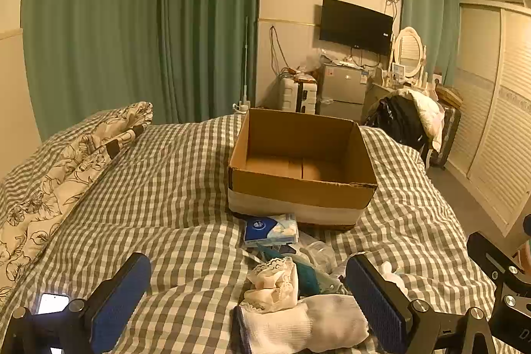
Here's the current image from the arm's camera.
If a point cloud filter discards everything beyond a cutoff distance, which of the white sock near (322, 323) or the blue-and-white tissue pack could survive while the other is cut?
the white sock
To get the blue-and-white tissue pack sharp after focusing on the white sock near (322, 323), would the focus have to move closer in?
no
